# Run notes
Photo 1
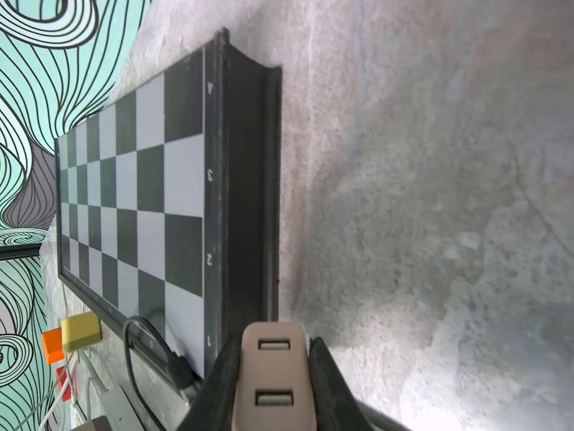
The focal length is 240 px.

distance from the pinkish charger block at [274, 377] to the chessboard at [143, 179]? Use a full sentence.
The real-world distance between the pinkish charger block at [274, 377] and the chessboard at [143, 179] is approximately 143 millimetres.

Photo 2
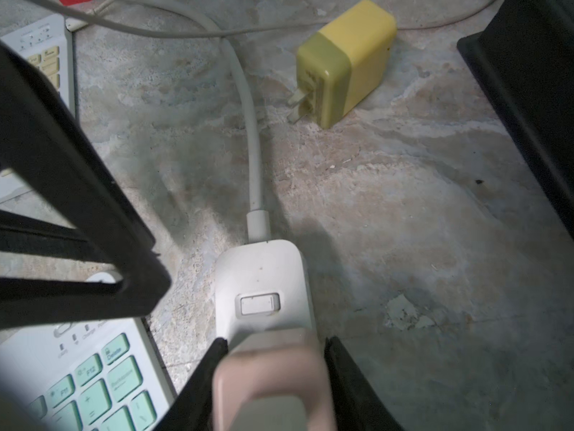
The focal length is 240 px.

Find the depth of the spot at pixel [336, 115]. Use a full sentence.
In camera coordinates, the spot at pixel [336, 115] has a depth of 139 millimetres.

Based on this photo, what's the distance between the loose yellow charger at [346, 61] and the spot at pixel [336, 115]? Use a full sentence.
The 3D distance between the loose yellow charger at [346, 61] and the spot at pixel [336, 115] comes to 27 millimetres.

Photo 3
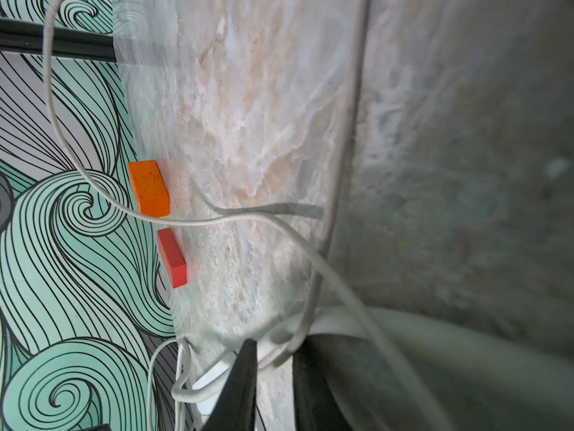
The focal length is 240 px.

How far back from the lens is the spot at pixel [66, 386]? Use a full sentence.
The picture puts the spot at pixel [66, 386] at a depth of 386 millimetres.

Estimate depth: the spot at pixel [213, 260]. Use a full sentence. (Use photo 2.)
The spot at pixel [213, 260] is at a depth of 131 millimetres.

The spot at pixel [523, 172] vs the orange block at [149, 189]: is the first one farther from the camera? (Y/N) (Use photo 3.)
N

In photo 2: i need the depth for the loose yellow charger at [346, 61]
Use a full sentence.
The distance between the lens and the loose yellow charger at [346, 61] is 116 millimetres.

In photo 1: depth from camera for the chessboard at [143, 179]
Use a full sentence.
The z-distance from the camera to the chessboard at [143, 179] is 158 millimetres.

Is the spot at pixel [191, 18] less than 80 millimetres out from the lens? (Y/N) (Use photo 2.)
N

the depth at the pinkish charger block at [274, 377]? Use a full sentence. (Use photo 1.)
The range from the camera to the pinkish charger block at [274, 377] is 79 millimetres.

